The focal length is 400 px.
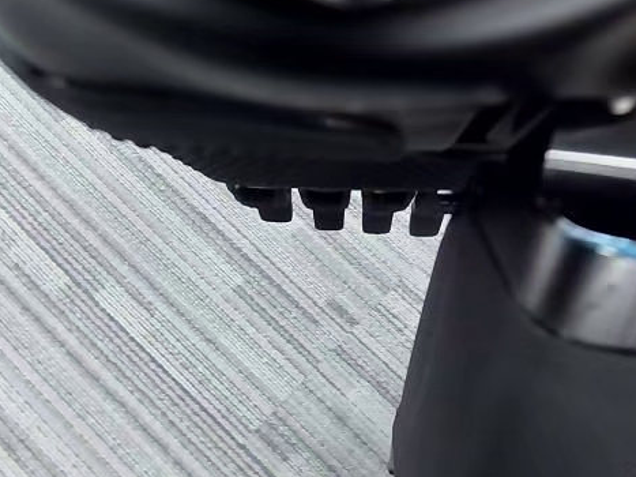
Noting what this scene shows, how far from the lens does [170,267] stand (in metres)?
0.539

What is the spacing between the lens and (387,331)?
0.517 meters

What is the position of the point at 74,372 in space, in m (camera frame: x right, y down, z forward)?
(-0.281, 0.157, 0.492)

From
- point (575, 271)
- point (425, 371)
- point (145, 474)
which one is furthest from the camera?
point (145, 474)

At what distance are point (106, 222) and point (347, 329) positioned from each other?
13.29 inches

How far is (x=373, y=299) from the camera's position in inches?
21.01

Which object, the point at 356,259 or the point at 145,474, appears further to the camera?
the point at 356,259

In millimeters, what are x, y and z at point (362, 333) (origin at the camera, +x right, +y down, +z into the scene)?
(58, 123, 515)

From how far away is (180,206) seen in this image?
573 millimetres

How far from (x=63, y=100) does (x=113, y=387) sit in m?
0.515

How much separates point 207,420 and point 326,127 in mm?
494

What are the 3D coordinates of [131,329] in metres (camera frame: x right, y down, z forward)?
(-0.223, 0.111, 0.509)

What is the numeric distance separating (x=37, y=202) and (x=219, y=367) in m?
0.317

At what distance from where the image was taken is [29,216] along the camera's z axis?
0.560 meters

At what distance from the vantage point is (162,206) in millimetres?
572

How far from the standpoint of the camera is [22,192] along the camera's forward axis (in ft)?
1.878

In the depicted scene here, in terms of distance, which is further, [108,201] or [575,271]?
[108,201]

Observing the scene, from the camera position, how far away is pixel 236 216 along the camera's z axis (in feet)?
1.873

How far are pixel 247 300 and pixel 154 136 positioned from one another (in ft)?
1.576

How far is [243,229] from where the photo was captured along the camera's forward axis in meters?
0.564

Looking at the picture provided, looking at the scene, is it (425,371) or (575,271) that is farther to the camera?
(425,371)

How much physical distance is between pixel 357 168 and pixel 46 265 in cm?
57.6

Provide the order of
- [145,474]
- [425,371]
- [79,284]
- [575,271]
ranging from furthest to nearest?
[79,284]
[145,474]
[425,371]
[575,271]
